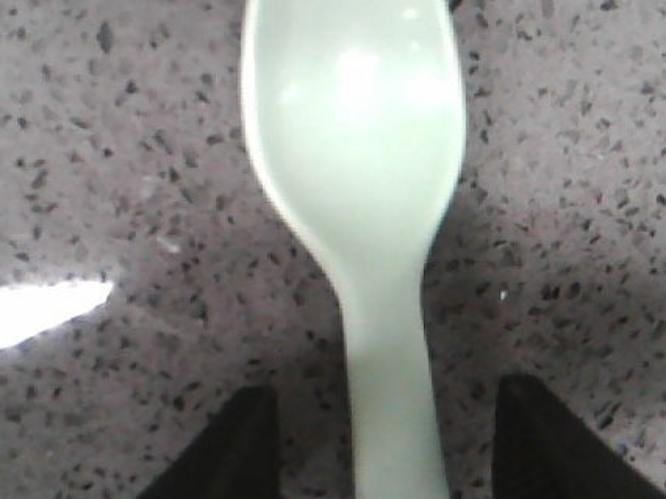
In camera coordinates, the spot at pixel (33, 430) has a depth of 5 in.
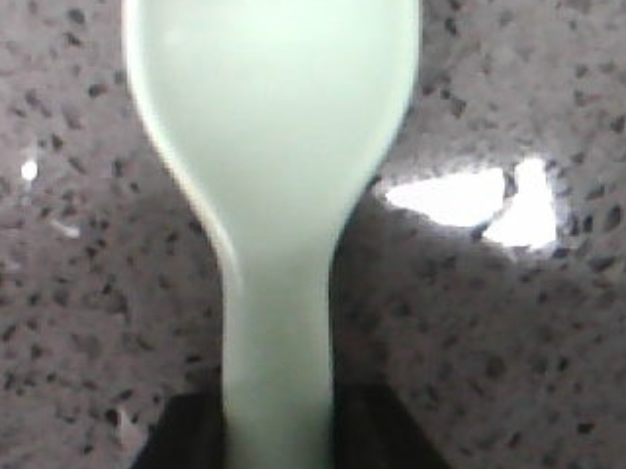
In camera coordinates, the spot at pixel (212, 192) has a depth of 4 in.
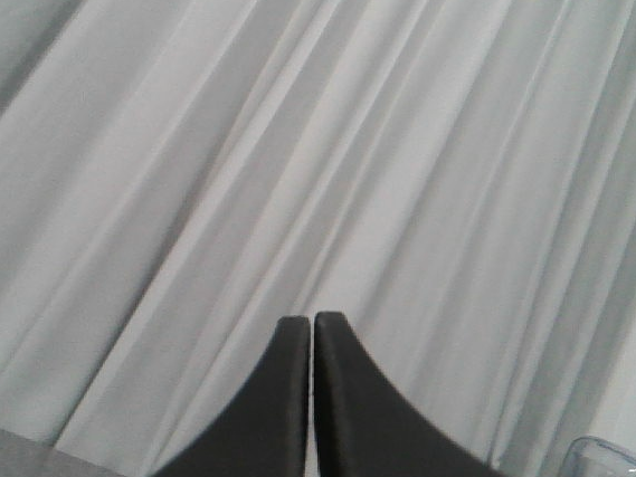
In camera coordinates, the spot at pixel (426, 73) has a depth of 37 in.
